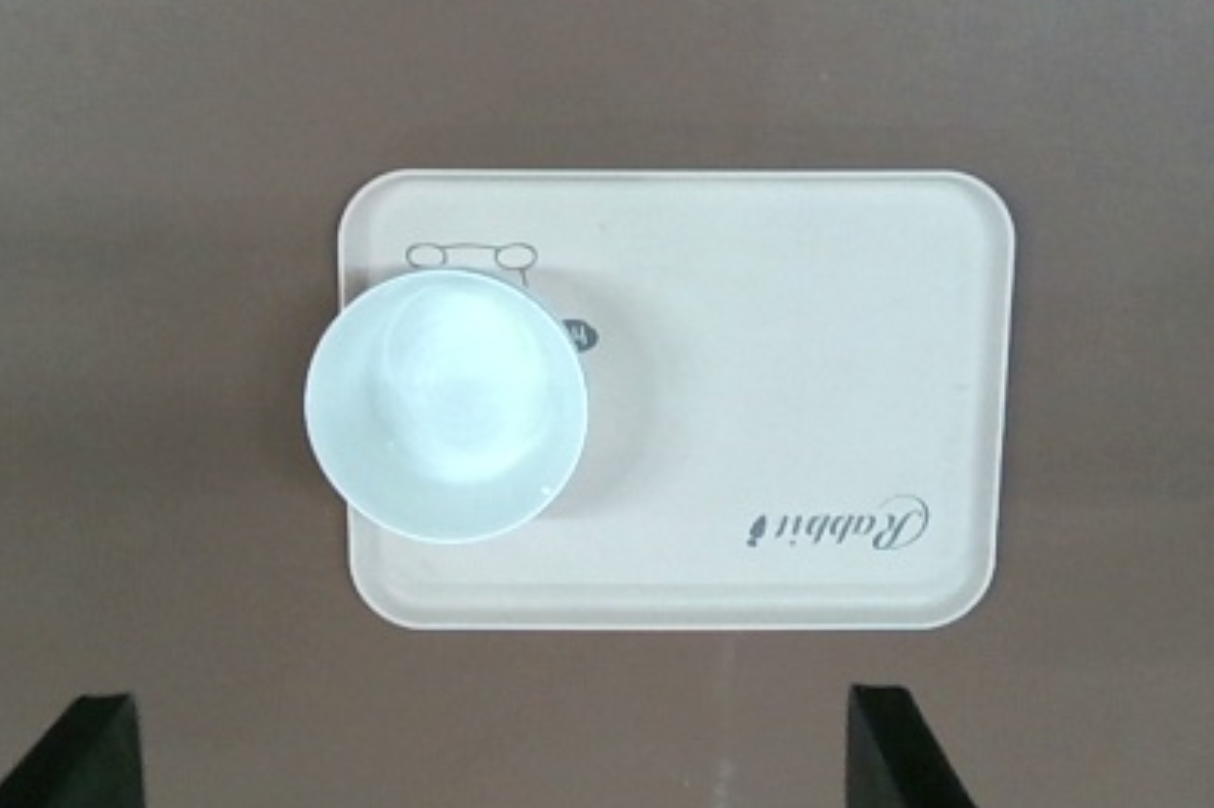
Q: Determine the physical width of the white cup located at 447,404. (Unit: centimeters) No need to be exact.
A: 12
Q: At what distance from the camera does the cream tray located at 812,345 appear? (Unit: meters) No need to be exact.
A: 0.55
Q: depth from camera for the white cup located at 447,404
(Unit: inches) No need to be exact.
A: 21
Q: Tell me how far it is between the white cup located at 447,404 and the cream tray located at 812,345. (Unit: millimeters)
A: 171
